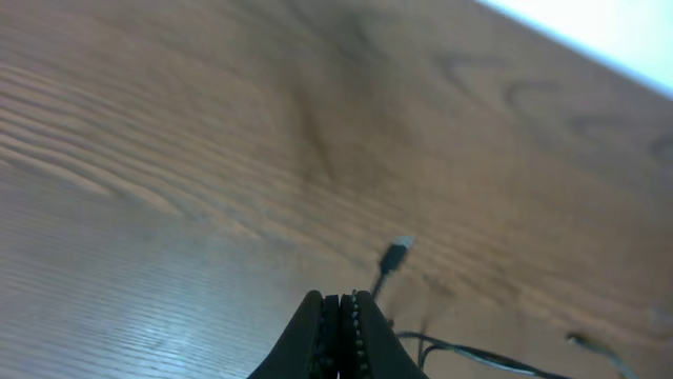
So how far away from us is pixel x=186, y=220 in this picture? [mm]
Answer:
304 millimeters
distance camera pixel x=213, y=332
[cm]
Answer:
29.9 centimeters
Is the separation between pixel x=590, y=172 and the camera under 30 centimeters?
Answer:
No
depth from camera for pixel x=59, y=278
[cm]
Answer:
27.5 centimeters
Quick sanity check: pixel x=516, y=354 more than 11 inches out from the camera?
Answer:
Yes
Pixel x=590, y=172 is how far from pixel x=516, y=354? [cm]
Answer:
24.3 centimeters
